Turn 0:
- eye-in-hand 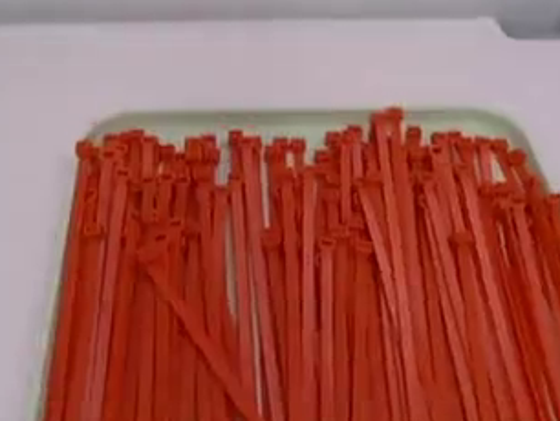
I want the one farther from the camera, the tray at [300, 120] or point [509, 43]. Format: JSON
{"answer": "point [509, 43]"}
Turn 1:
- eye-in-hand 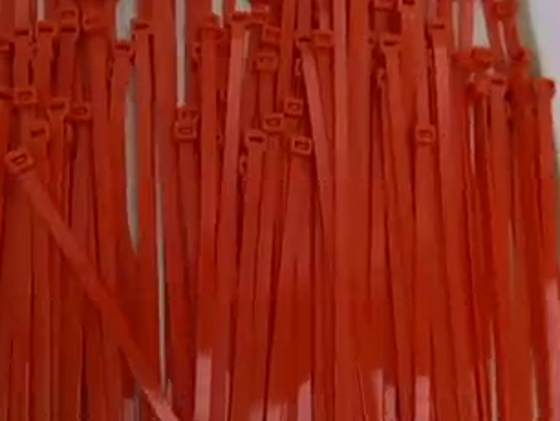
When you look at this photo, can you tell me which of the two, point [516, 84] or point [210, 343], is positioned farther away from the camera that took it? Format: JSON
{"answer": "point [516, 84]"}
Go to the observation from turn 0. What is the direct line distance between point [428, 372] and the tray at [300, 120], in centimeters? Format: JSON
{"answer_cm": 18.8}
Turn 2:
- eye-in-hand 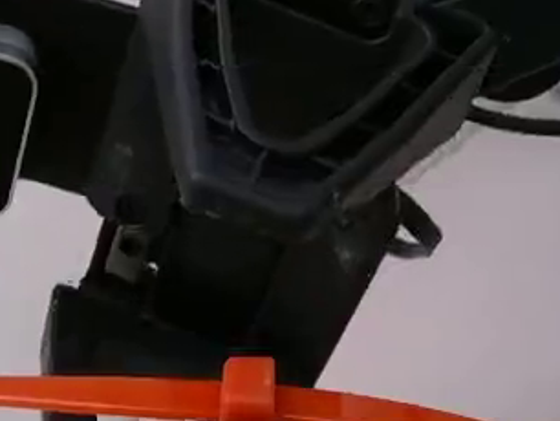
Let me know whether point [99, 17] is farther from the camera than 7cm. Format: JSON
{"answer": true}
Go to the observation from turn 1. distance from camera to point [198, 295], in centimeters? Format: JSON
{"answer_cm": 26.5}
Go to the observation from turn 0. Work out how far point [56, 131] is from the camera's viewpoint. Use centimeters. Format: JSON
{"answer_cm": 43.5}
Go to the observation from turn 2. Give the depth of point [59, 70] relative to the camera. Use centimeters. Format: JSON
{"answer_cm": 16.9}
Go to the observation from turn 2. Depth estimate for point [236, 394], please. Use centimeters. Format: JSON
{"answer_cm": 8.5}
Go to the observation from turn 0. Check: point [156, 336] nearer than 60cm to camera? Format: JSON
{"answer": true}
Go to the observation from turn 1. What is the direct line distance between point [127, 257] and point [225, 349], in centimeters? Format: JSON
{"answer_cm": 5.1}
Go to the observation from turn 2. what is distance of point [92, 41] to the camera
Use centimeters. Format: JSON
{"answer_cm": 16.9}
